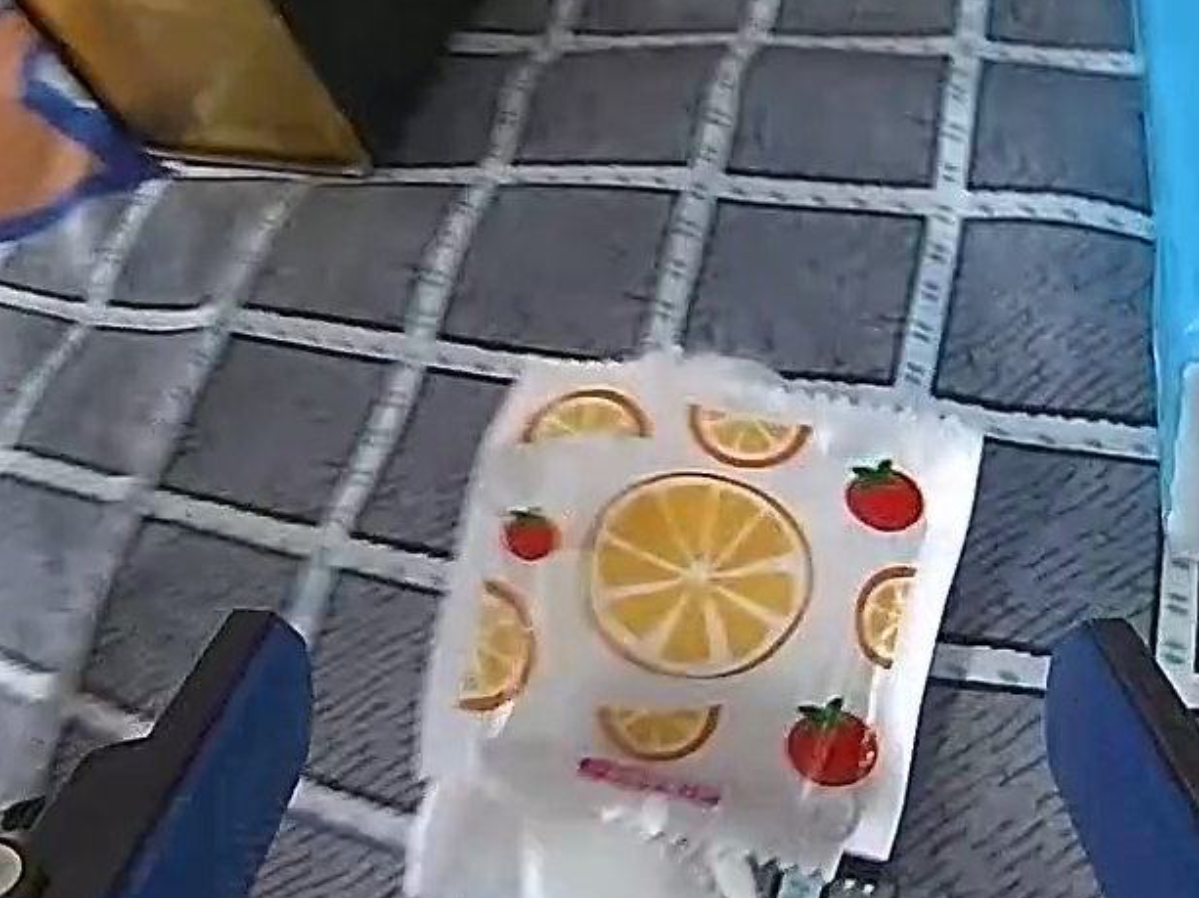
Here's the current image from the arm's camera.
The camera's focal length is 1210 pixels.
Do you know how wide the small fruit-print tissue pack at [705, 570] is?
~6.3 cm
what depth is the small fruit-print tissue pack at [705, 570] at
~15.2 cm
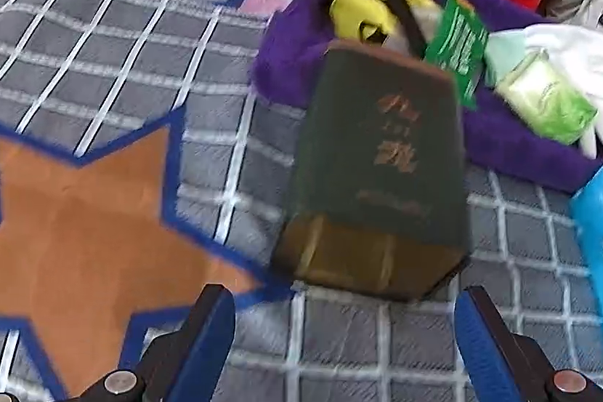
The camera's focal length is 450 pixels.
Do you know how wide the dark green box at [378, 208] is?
~7.7 cm
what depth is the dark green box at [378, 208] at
~17.6 cm
